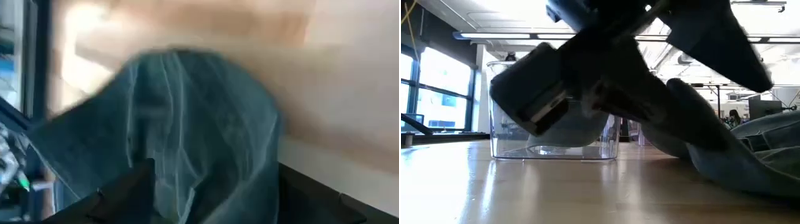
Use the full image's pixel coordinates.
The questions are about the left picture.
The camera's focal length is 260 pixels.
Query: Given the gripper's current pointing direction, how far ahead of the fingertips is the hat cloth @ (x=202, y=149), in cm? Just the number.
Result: 4.6
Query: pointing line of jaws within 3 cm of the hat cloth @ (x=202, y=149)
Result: Yes.
